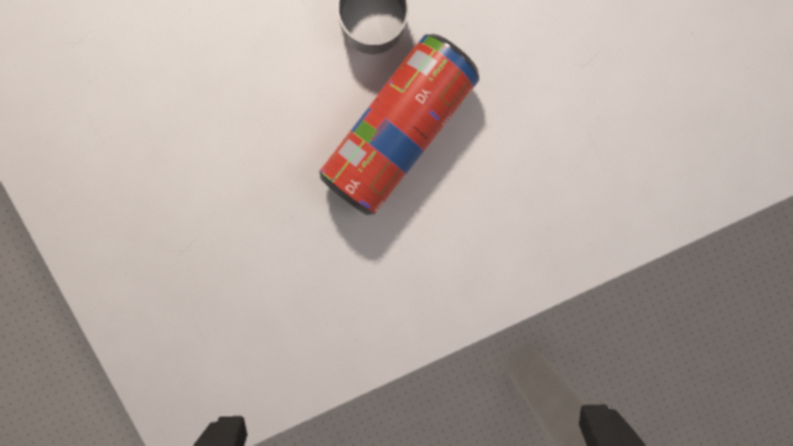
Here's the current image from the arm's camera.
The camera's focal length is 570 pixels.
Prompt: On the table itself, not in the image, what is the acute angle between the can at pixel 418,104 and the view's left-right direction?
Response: 52°

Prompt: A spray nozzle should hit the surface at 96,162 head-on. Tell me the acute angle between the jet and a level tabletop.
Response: 90°

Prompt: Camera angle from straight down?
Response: 7°

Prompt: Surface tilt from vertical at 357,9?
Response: 90°

